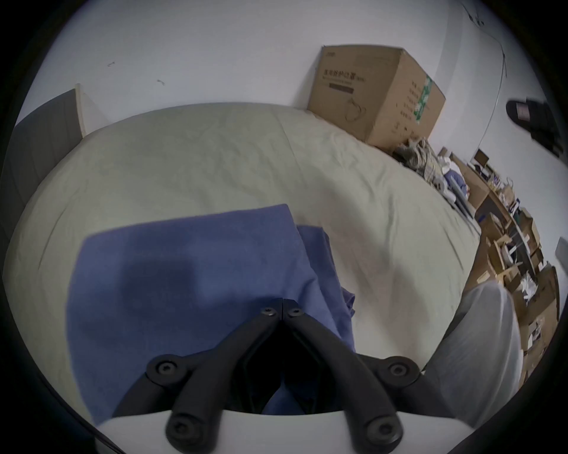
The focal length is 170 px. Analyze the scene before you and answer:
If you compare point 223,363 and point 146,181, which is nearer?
point 223,363

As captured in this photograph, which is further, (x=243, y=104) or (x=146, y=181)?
(x=243, y=104)

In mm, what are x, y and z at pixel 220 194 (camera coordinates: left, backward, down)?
(82, -203, -42)

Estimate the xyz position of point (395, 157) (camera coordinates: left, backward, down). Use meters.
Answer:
(-0.552, -0.665, -0.349)

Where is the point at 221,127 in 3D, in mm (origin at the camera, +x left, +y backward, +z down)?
(169, -381, -269)

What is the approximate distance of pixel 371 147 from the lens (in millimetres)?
583

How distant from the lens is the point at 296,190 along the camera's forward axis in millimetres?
241

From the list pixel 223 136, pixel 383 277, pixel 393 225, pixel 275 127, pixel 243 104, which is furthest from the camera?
pixel 243 104

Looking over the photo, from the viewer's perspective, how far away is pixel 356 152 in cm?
45.9

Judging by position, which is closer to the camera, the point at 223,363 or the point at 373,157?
the point at 223,363

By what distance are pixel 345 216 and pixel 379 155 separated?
47.0 centimetres

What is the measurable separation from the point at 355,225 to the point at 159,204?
10.23 inches

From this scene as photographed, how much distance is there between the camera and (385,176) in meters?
0.387

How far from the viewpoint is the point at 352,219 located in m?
0.227

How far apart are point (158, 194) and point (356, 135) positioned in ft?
2.627

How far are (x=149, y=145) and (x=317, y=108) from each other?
99.0cm

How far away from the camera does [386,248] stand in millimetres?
204

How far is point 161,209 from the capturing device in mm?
167

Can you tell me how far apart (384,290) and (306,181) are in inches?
7.68

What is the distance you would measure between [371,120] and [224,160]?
669mm

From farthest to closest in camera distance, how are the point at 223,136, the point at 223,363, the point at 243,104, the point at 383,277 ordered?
the point at 243,104 → the point at 223,136 → the point at 383,277 → the point at 223,363

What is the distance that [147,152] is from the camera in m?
0.251

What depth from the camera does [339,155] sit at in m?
0.392
